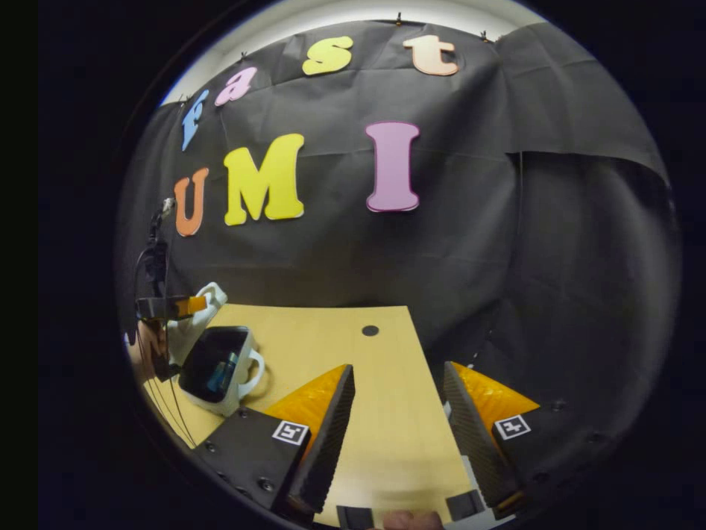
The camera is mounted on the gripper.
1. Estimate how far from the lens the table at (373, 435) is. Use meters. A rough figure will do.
roughly 0.39 m
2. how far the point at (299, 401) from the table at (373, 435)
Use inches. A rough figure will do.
roughly 17 in
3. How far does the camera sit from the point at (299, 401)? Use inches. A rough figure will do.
roughly 4 in
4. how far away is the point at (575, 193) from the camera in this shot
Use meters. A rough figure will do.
roughly 0.49 m
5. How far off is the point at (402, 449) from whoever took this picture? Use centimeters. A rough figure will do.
roughly 34 cm
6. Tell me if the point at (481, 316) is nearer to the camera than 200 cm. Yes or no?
yes
